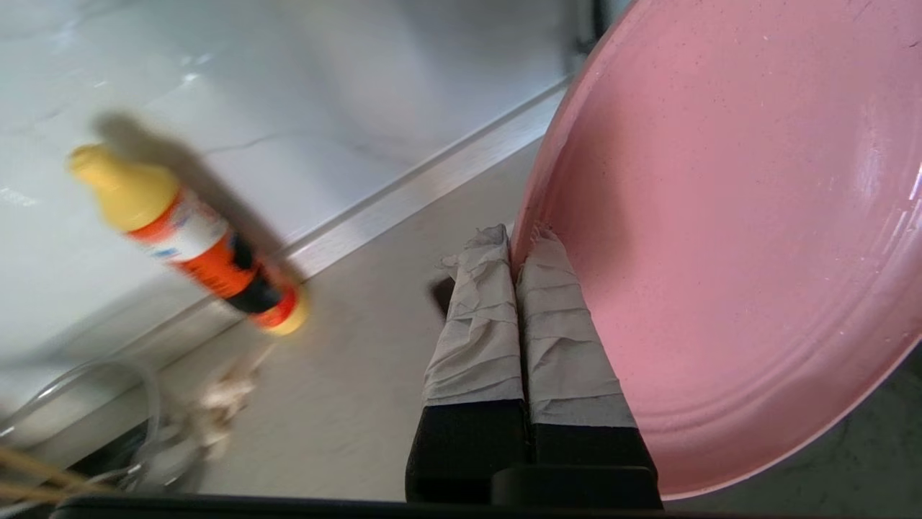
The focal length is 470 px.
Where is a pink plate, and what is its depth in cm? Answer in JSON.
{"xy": [724, 192], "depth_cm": 15.9}
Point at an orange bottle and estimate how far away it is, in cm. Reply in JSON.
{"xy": [148, 206], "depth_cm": 34.4}
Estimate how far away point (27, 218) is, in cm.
37.6
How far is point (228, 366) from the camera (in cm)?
50.2
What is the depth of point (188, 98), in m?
0.370
